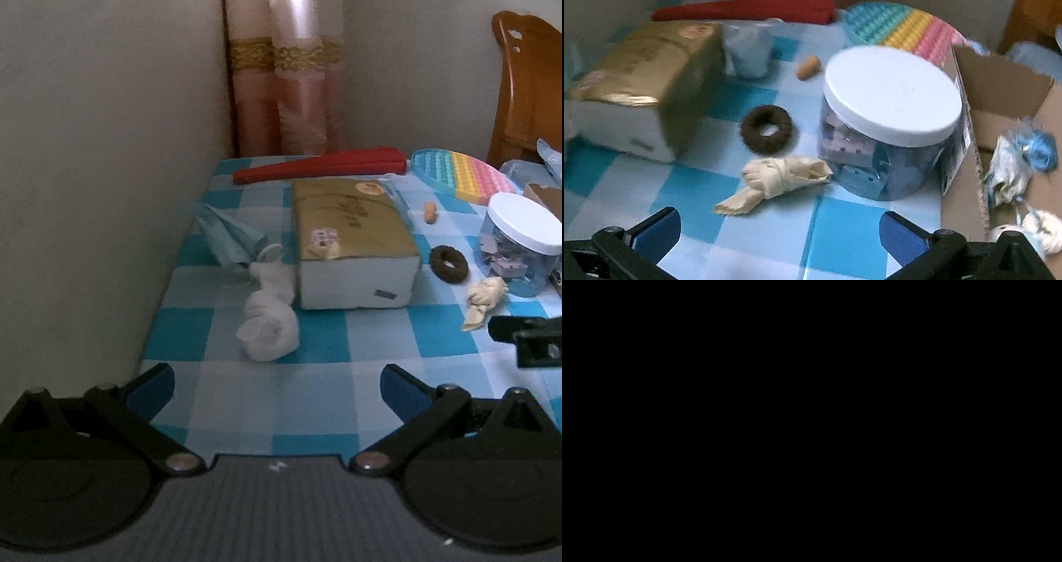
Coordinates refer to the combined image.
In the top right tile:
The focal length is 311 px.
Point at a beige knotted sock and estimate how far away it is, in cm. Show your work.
Location: (779, 182)
Edges: (760, 158), (775, 197)
Size in the image = √((775 − 760)² + (197 − 158)²) = 42 px
Actual size ≈ 2.8 cm
Depth = focal length × actual size / size in the image = 311 × 2.8 / 42 = 20.7 cm
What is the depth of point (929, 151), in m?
0.182
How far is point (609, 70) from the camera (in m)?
0.221
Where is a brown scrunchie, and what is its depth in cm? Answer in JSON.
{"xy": [766, 128], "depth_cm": 26.4}
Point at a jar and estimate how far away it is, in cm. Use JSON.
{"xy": [887, 121], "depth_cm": 17.3}
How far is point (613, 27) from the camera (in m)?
0.399
